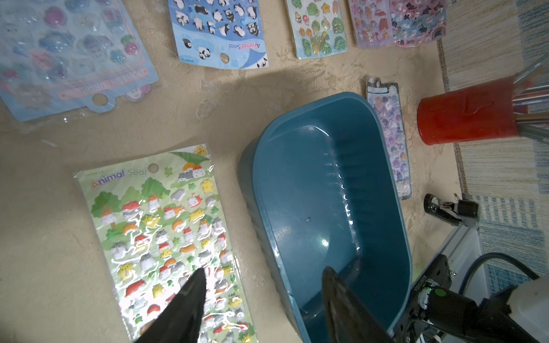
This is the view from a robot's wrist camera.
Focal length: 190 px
Need the vertical delta between the gripper's pointing axis and the red cup in end-effector coordinates. Answer: up: 0.020 meters
How deep is the red cup relative to the fingertips, in the gripper's pointing direction? Answer: 0.254 meters
Straight-line distance, gripper fingertips to the green sheet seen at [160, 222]? Answer: 0.119 meters
For the next grasp on the red cup, shift left or shift right? Answer: right
